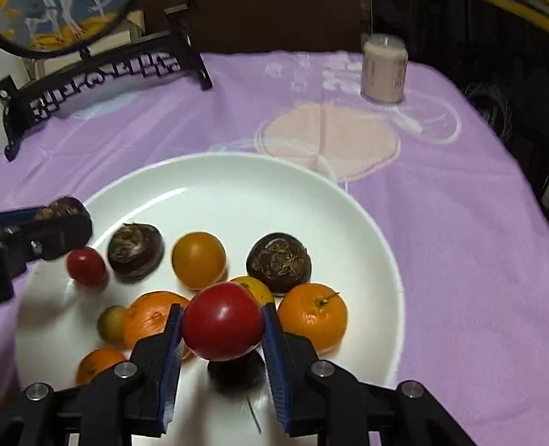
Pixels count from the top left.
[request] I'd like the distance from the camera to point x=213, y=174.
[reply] I'd estimate 25.2 cm.
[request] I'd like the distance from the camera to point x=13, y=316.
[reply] I'd estimate 17.7 cm.
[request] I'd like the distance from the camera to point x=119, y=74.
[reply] I'd estimate 43.4 cm.
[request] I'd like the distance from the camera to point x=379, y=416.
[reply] I'd estimate 6.5 cm.
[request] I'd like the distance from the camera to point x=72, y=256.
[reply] I'd estimate 18.2 cm.
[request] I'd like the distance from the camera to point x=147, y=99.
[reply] I'd estimate 44.1 cm.
